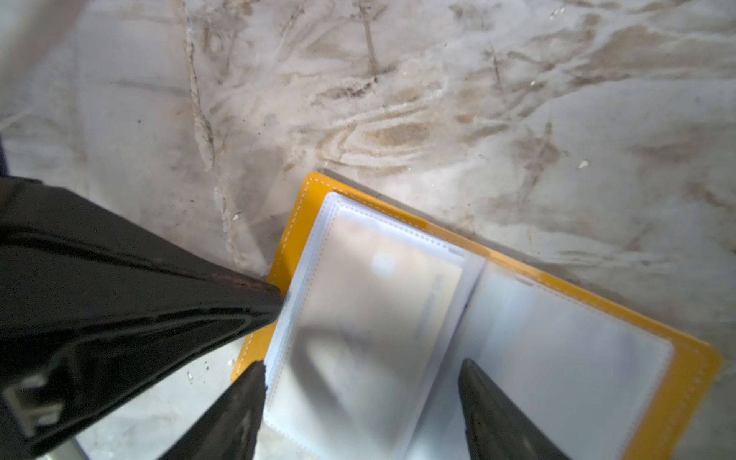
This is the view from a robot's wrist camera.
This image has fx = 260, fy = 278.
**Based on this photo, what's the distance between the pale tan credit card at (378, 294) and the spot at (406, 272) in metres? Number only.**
0.014

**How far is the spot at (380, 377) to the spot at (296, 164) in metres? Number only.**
0.096

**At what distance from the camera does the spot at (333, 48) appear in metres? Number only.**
0.123

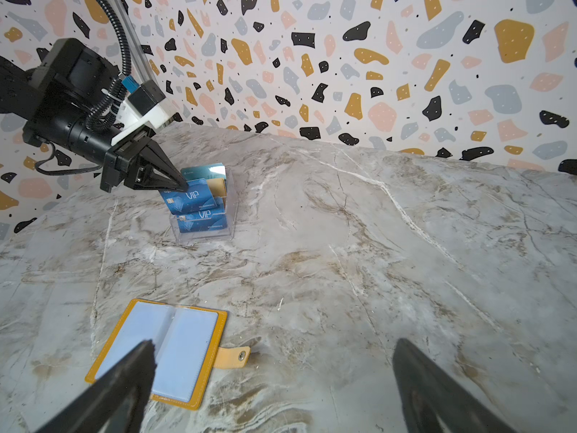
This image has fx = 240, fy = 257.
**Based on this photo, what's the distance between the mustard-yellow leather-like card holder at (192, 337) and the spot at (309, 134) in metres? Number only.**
0.508

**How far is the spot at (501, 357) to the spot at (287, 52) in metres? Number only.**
0.588

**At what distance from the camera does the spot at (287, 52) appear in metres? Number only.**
0.530

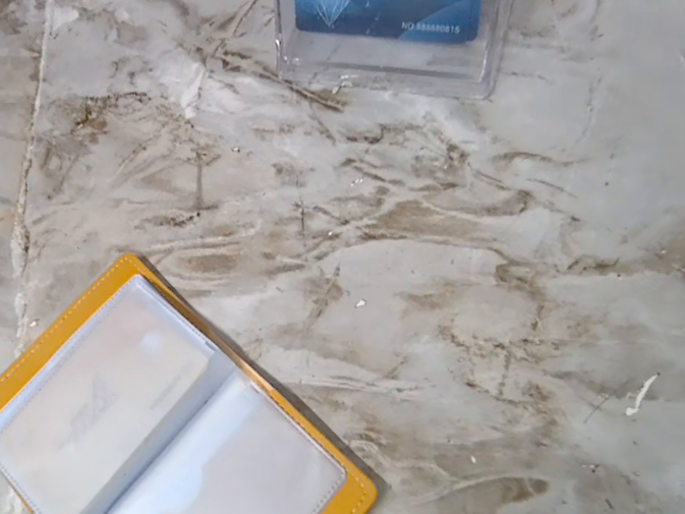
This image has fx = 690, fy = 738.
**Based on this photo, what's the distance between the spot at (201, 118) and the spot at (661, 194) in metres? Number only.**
0.213

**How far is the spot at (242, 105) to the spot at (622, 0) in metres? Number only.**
0.184

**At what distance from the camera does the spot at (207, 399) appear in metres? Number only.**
0.271

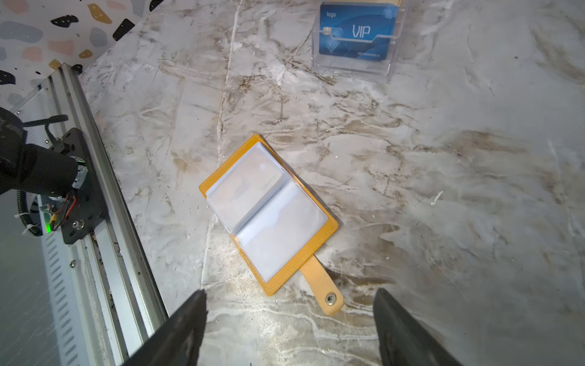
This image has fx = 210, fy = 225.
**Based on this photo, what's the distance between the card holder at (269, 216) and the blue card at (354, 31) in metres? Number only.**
0.235

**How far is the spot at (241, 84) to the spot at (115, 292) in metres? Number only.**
0.316

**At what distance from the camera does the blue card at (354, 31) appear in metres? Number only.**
0.257

